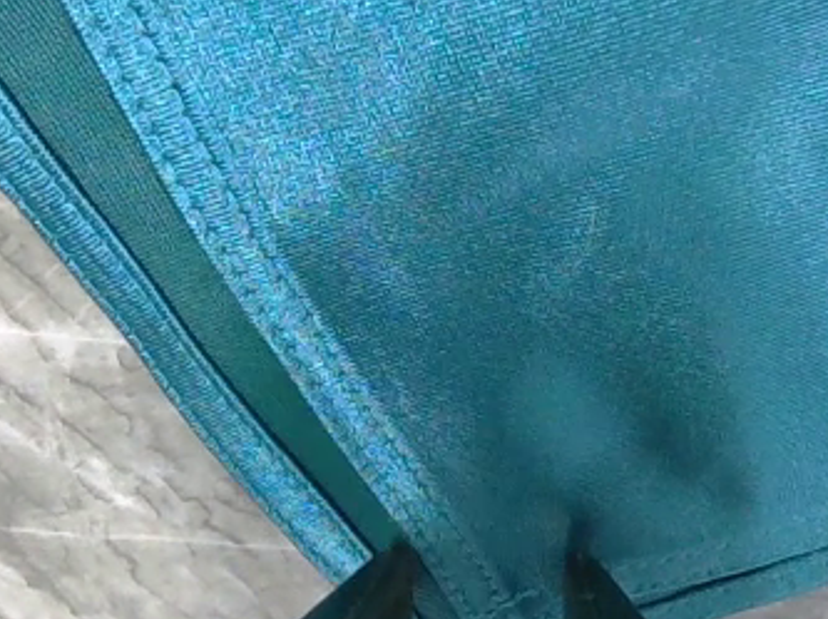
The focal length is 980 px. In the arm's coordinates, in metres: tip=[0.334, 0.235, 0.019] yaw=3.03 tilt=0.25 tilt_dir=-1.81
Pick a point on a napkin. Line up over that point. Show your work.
Napkin: at (697, 190)
Spot straight below the gripper: (481, 578)
Gap right in the image ≈ 0.027 m
Gap up in the image ≈ 0.060 m
Image right, in the arm's axes = (cos(yaw), sin(yaw)) = (cos(3.03), sin(3.03)) = (-0.994, 0.111)
Image up, in the arm's axes = (-sin(yaw), cos(yaw)) = (-0.111, -0.994)
Move = gap right × image right + gap up × image up = 0.027 × (-0.994, 0.111) + 0.060 × (-0.111, -0.994) = (-0.033, -0.057) m
Target = tip + move = (0.334, 0.235) + (-0.033, -0.057) = (0.301, 0.178) m
Length of the move = √((-0.033)² + (-0.057)²) = 0.066 m
Lined up to begin with (within 0.02 m)? 0.066 ≥ 0.02, so no
